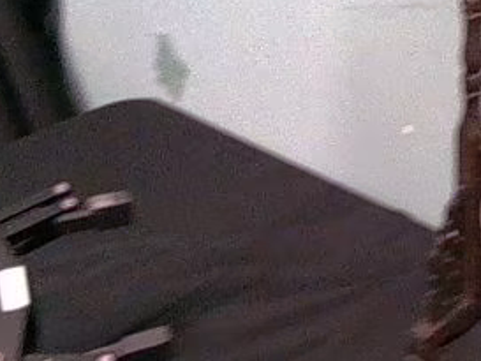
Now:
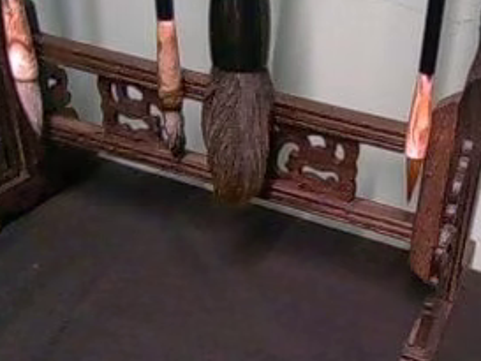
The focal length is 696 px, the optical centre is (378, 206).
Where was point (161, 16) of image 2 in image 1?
out of view
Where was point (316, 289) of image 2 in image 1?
out of view
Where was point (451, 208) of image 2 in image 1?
out of view
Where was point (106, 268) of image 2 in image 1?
out of view
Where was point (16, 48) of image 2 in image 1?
out of view
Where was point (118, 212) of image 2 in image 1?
out of view
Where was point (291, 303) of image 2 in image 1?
out of view
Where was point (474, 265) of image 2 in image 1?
out of view
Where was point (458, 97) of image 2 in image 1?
out of view
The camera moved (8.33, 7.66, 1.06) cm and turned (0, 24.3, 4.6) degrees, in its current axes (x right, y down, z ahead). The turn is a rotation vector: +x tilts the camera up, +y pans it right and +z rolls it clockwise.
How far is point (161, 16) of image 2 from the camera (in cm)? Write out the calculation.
In image 1: out of view, so can't triangulate
Depth by eye ~ 29.9 cm
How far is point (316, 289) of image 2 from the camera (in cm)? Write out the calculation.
In image 1: out of view, so can't triangulate
Depth by eye ~ 36.7 cm
